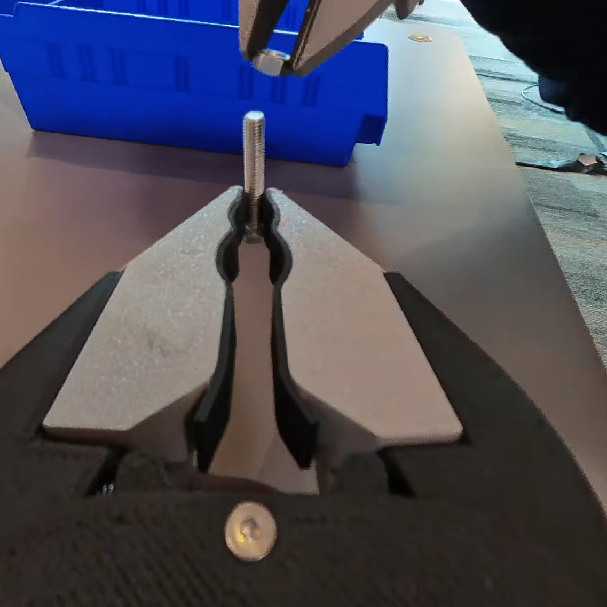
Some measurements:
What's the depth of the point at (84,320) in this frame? ~0.080 m
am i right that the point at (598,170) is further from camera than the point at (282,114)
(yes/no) yes
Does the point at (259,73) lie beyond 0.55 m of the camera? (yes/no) no
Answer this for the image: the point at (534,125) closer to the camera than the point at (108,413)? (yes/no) no
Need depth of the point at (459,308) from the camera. ~0.259 m
